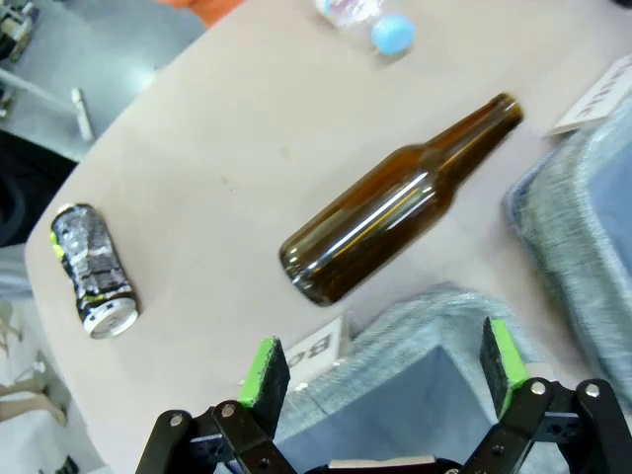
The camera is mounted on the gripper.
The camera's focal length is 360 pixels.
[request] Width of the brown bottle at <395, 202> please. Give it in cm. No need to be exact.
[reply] 5 cm
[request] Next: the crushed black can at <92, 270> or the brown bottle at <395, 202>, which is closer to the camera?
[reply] the brown bottle
